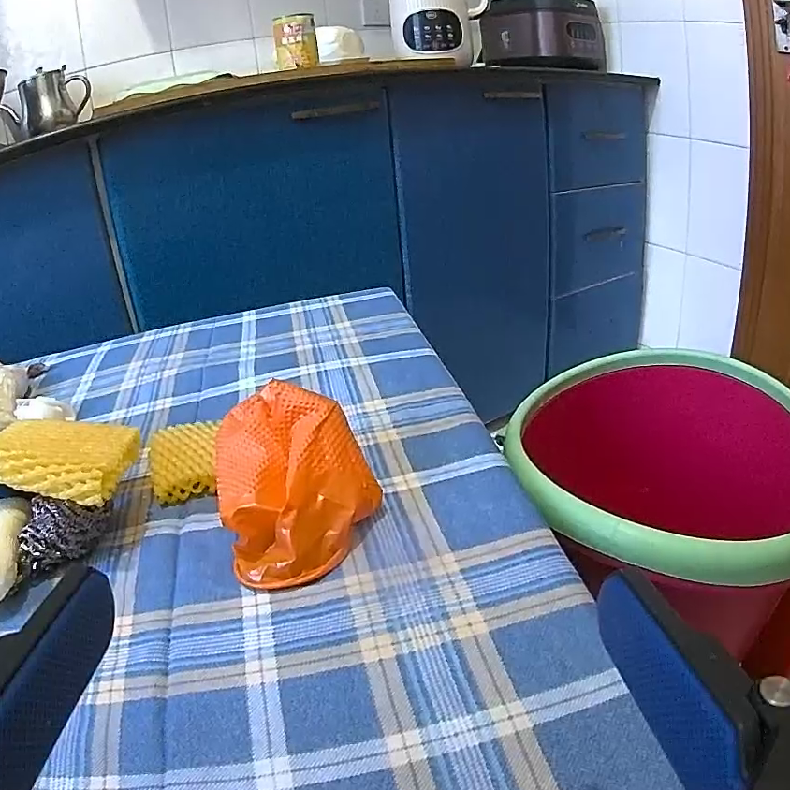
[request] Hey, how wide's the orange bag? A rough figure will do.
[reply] ~77 mm
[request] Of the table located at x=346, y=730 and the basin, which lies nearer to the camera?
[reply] the table
